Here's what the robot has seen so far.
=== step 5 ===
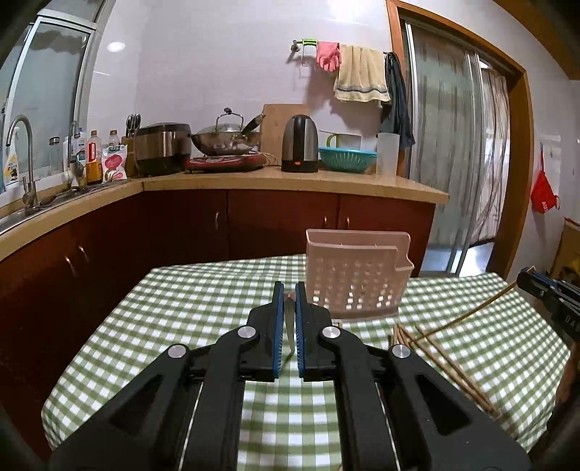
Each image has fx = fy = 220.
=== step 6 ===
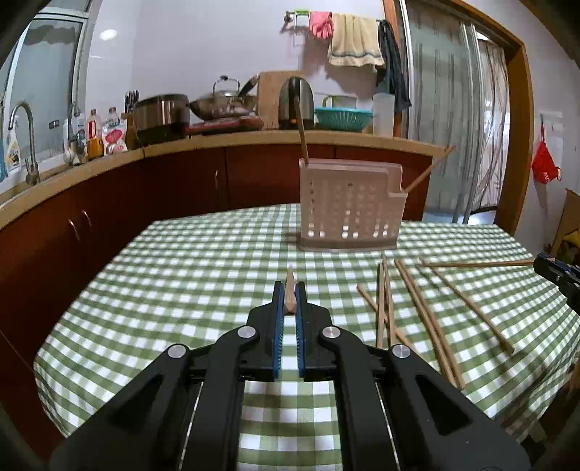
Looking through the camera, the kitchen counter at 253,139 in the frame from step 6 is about 66.5 centimetres away.
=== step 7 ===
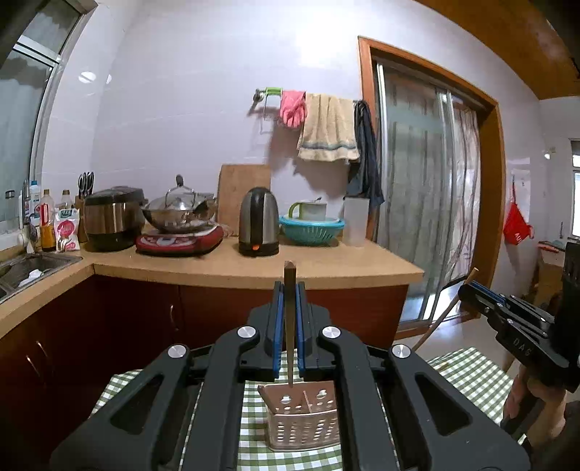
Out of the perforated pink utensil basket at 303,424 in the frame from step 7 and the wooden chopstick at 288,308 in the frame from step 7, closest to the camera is the wooden chopstick.
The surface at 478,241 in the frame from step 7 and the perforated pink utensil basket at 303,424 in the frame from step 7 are 228.5 centimetres apart.
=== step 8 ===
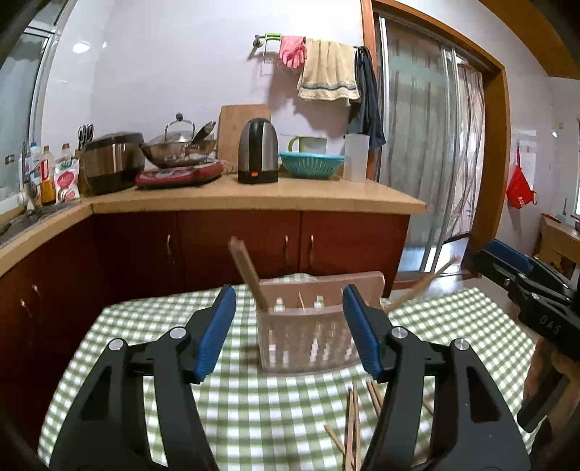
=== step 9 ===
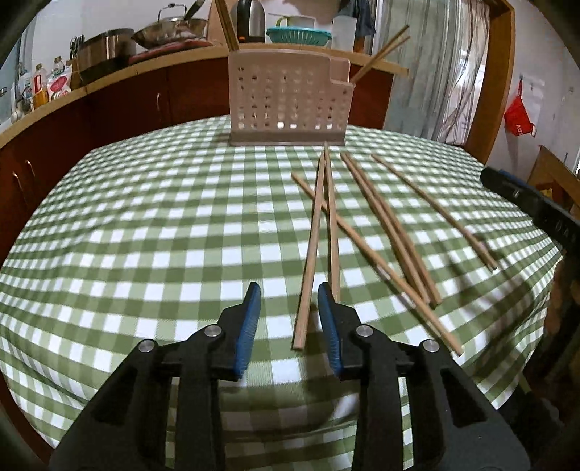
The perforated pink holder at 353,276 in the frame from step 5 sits 32.6 centimetres from the camera.
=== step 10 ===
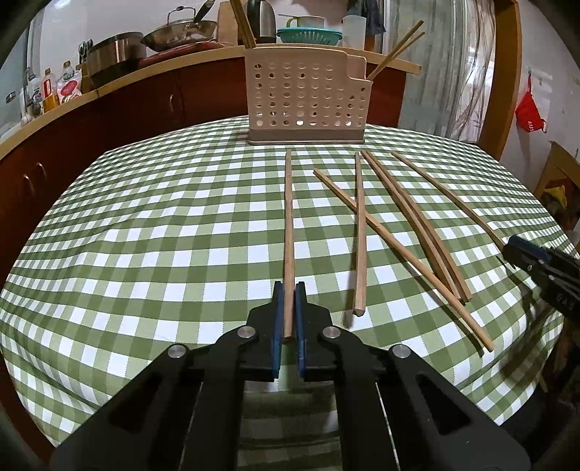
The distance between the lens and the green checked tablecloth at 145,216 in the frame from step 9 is 18.6 centimetres.
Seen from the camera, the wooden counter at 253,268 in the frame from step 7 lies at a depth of 65.0 centimetres.
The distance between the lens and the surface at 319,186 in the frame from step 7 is 114.1 centimetres.
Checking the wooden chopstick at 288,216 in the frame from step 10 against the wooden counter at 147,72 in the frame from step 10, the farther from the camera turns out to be the wooden counter.
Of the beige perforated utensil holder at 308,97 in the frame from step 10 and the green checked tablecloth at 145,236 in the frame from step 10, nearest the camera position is the green checked tablecloth.
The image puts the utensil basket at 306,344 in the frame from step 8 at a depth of 26.5 centimetres.
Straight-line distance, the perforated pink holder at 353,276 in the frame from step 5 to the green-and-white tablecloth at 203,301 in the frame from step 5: 28.1 centimetres.
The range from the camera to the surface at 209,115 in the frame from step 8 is 98.2 centimetres.
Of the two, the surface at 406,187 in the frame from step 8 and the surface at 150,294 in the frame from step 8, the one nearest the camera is the surface at 150,294 in the frame from step 8.
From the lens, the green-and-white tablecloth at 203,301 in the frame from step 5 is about 39.7 centimetres away.
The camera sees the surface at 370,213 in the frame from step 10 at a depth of 19.3 centimetres.
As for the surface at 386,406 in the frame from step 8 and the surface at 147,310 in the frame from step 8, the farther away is the surface at 147,310 in the frame from step 8.
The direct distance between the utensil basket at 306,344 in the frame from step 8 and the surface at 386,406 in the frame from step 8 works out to 23.6 centimetres.
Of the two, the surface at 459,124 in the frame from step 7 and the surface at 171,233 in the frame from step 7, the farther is the surface at 459,124 in the frame from step 7.
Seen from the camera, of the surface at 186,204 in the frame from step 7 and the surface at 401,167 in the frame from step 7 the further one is the surface at 401,167 in the frame from step 7.
